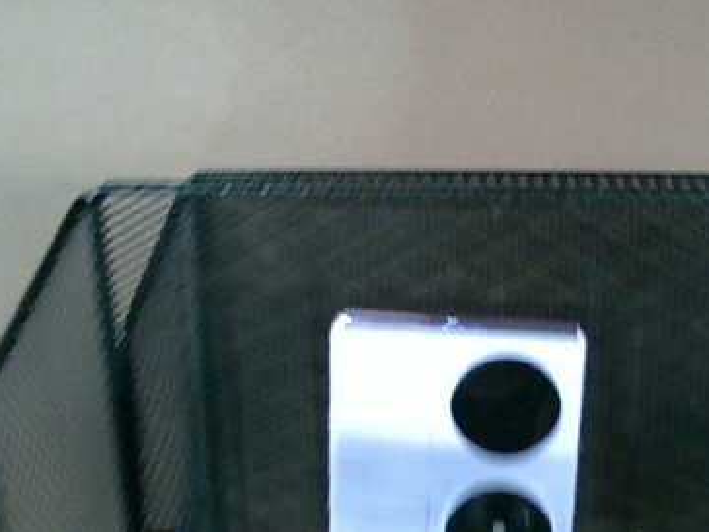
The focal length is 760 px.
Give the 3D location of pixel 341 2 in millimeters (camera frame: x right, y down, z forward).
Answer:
(-4, -98, 285)

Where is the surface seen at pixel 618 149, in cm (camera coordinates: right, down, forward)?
(9.9, -4.4, 27.3)

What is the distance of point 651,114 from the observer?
0.27 metres

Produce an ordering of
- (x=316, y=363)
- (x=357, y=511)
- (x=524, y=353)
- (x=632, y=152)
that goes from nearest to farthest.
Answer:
(x=524, y=353) → (x=357, y=511) → (x=632, y=152) → (x=316, y=363)

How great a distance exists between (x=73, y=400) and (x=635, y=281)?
0.20 metres

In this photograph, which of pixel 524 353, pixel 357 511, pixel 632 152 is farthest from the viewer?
pixel 632 152

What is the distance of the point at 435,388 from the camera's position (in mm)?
217

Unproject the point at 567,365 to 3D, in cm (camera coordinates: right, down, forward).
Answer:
(6.1, 2.8, 20.9)

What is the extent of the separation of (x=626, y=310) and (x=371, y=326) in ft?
0.38

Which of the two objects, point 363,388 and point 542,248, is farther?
point 542,248

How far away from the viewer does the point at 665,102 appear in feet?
0.88

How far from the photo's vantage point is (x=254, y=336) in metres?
0.31

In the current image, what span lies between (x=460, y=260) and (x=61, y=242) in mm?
139

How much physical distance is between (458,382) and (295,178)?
0.12 meters

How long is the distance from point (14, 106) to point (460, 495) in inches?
9.08

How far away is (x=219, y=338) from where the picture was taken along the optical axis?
1.028ft

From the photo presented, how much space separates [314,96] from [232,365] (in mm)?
112

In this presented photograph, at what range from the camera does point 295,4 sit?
0.948 feet

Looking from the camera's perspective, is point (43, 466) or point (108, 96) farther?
point (108, 96)

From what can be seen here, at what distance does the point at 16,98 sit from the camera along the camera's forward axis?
0.32m

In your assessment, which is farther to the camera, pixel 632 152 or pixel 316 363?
pixel 316 363

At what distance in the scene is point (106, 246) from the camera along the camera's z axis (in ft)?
0.79

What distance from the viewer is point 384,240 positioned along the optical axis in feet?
0.96
